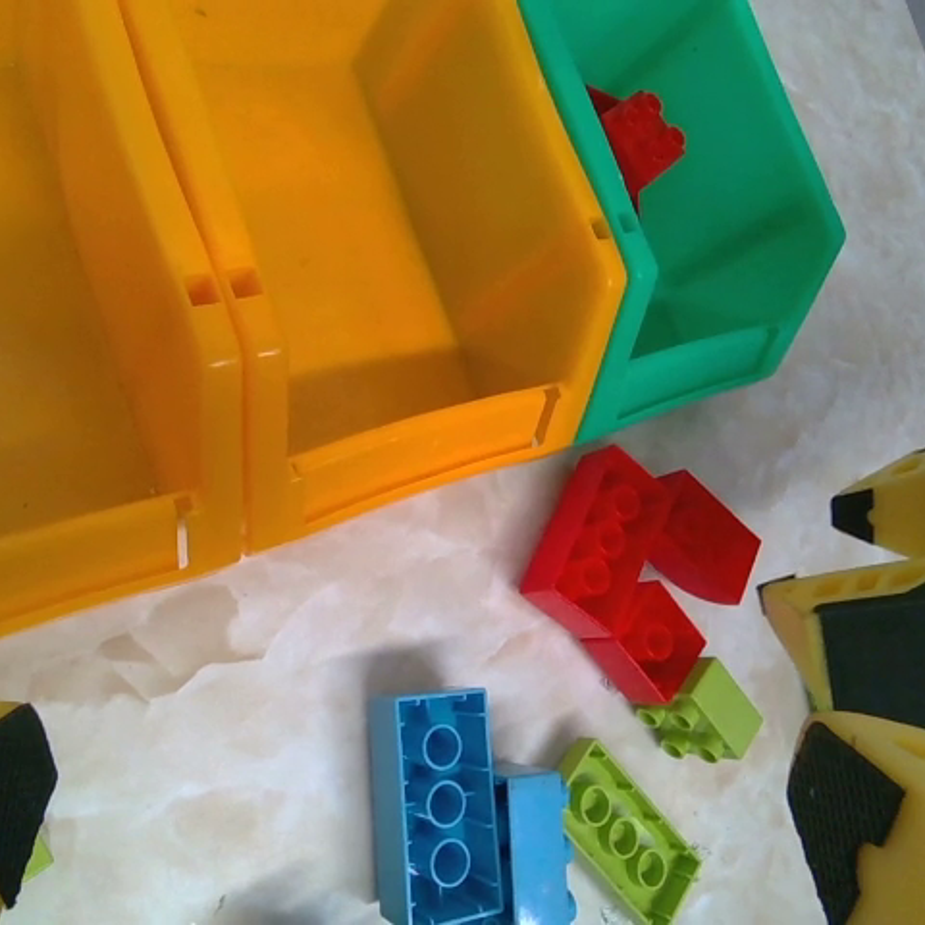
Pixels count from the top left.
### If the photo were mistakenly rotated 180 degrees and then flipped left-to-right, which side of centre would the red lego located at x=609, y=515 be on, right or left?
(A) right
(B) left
(A)

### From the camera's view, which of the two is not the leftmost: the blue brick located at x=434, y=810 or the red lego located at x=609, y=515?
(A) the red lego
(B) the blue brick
(A)

